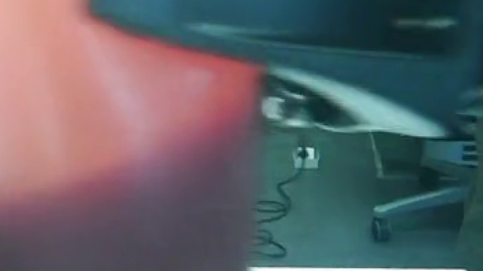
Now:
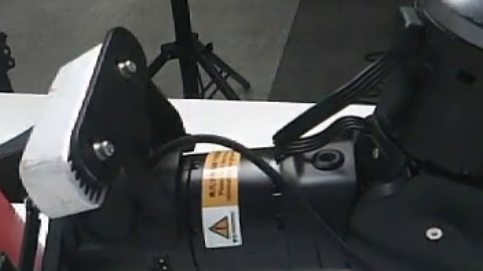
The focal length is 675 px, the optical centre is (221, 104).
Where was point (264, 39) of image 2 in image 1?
hidden
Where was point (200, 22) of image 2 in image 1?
hidden
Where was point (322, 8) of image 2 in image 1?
hidden
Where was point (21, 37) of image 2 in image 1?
out of view
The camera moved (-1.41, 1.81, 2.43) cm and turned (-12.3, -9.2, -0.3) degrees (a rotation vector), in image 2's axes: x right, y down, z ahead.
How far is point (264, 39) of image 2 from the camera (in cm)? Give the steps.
Match in image 1: hidden, so can't triangulate
Estimated depth ≈ 228.3 cm
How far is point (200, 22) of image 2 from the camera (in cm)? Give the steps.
Match in image 1: hidden, so can't triangulate
Estimated depth ≈ 243.1 cm
